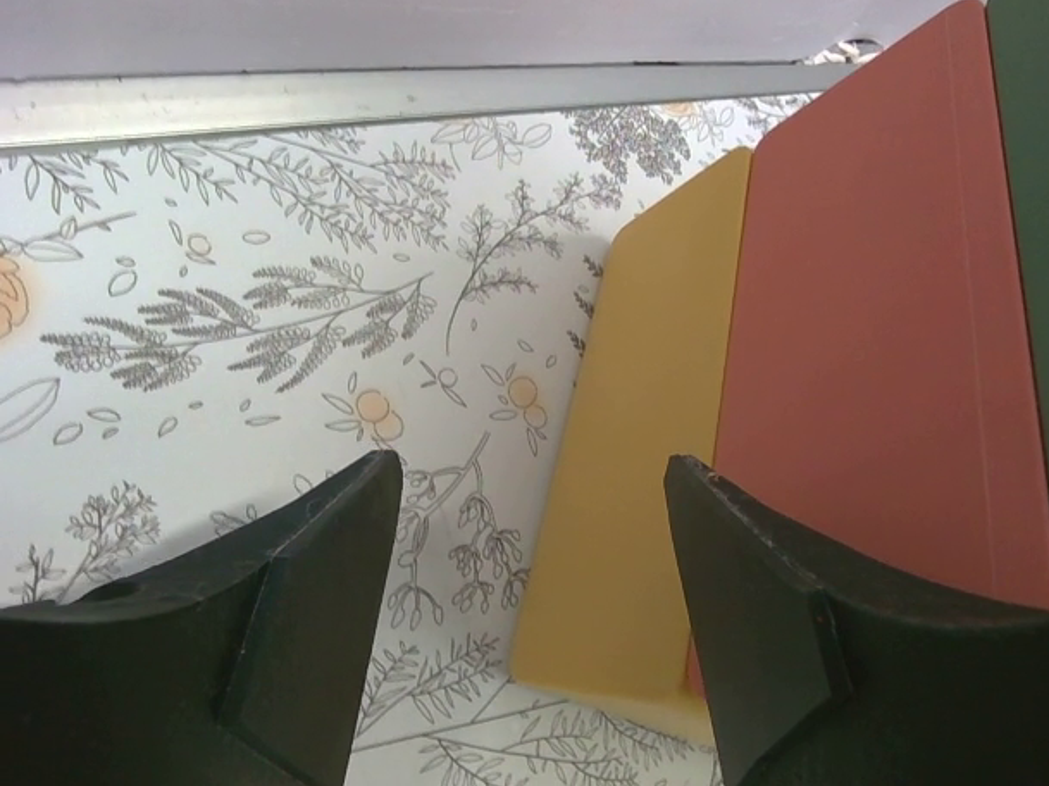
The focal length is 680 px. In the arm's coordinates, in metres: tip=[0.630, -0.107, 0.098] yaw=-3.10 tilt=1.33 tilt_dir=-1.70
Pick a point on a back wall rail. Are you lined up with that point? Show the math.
Back wall rail: pixel (429, 100)
Spot straight below the gripper: (397, 520)
Offset right in the image ≈ 0.002 m
Offset up in the image ≈ 0.176 m
Image right, in the arm's axes = (cos(yaw), sin(yaw)) = (cos(-3.10), sin(-3.10)) = (-0.999, -0.042)
Image up, in the arm's axes = (-sin(yaw), cos(yaw)) = (0.042, -0.999)
Move = offset right × image right + offset up × image up = 0.002 × (-0.999, -0.042) + 0.176 × (0.042, -0.999) = (0.005, -0.176) m
Target = tip + move = (0.630, -0.107) + (0.005, -0.176) = (0.635, -0.283) m
Distance to move = √(0.005² + (-0.176)²) = 0.176 m
Lined up (within 0.02 m)? 0.176 ≥ 0.02, so no
